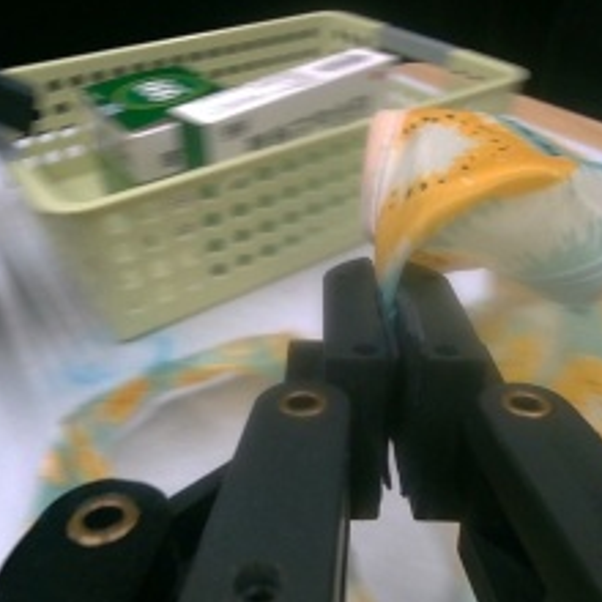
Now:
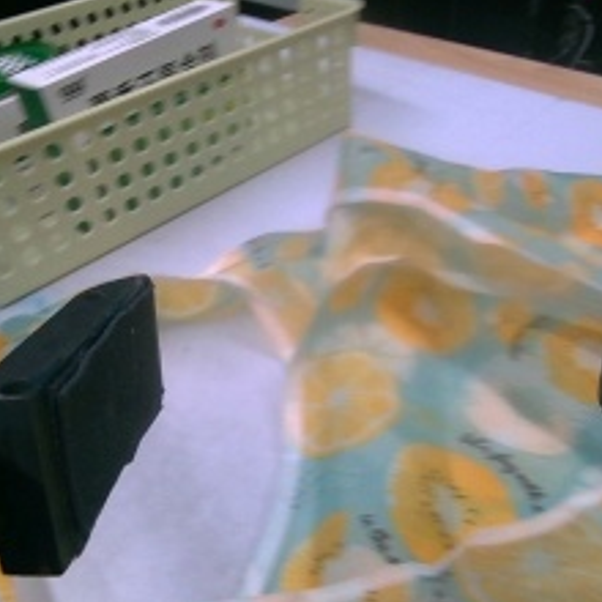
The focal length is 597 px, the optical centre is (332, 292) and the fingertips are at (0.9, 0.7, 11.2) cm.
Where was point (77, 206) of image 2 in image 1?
[218, 248]
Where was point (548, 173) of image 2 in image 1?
out of view
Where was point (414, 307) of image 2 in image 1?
[586, 403]
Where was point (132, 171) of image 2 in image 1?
[277, 217]
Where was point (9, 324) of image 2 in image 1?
[154, 369]
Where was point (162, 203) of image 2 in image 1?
[296, 253]
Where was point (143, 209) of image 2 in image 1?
[277, 257]
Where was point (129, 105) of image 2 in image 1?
[293, 152]
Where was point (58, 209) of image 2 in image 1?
[199, 249]
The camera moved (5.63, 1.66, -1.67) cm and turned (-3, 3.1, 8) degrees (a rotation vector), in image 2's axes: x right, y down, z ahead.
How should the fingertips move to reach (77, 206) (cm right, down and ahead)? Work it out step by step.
Match in image 1: (218, 248)
Lens distortion: small
With the camera's turn undone = (218, 248) rotated by (3, -3.1, -8) degrees = (176, 235)
Shift in x = 176 - 77 = 99 px
Pixels from centre = 176 - 332 = -156 px
Depth = (focal length × move right - pixels from centre × move ahead) / shift = (597 × 5.63 - (-156) × (-1.67)) / 99 = (3361.11 - 260.52) / 99 = 3100.59 / 99 = 31.3 cm
Right of the camera = (x - centre x) × depth / focal length = (77 - 332) × 31.3 / 597 = -13.4 cm
Down from the camera = (y - centre y) × depth / focal length = (206 - 292) × 31.3 / 597 = -4.5 cm
Offset = (right, down, depth) - fingertips = (-13.4, -4.5, 31.3) - (0.9, 0.7, 11.2) = (-14.3, -5.2, 20.1) cm
Between the fingers? no
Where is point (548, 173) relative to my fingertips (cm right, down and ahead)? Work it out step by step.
Match in image 1: out of view, so can't triangulate
Depth by eye ≈ 33.5 cm
Right of the camera = (x - centre x) × depth / focal length = (548 - 332) × 33.5 / 597 = 12.1 cm
Down from the camera = (y - centre y) × depth / focal length = (173 - 292) × 33.5 / 597 = -6.7 cm
Offset = (right, down, depth) - fingertips = (12.1, -6.7, 33.5) - (0.9, 0.7, 11.2) = (11.2, -7.4, 22.3) cm
Between the fingers? no
